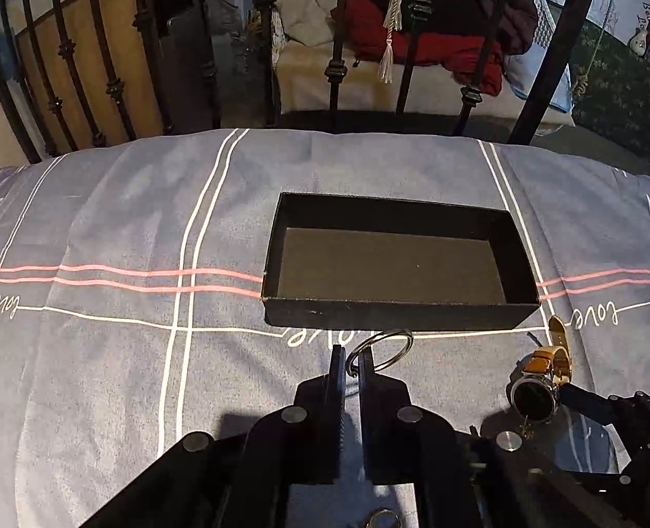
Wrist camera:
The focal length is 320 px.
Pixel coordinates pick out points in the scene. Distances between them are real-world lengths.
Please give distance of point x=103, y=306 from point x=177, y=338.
Approximately 8.0cm
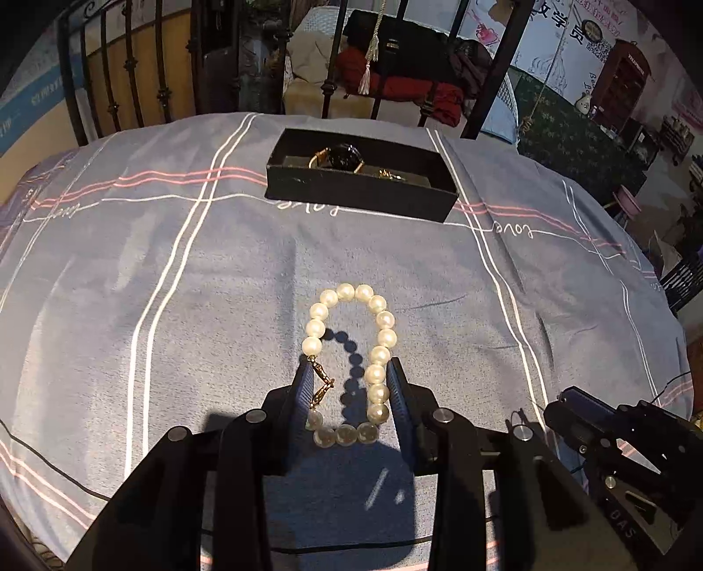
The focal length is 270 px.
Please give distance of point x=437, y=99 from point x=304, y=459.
Approximately 124.5cm
